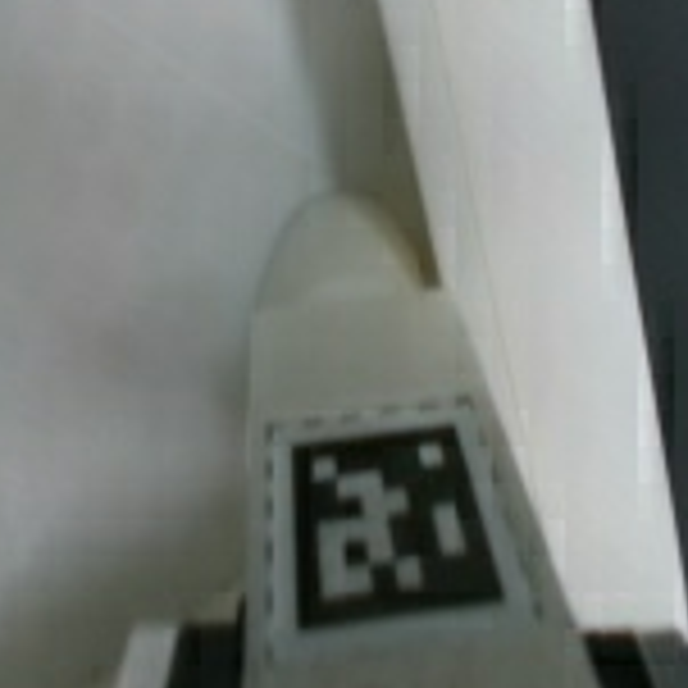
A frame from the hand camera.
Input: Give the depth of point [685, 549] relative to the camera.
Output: The camera is 16 centimeters from point [685, 549].
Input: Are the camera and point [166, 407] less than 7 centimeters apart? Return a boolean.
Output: False
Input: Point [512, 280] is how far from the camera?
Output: Roughly 11 centimeters.
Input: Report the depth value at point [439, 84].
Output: About 10 centimeters.
